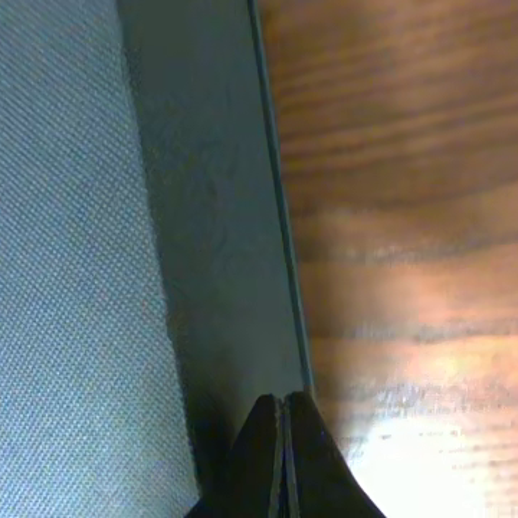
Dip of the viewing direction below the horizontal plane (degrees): 71
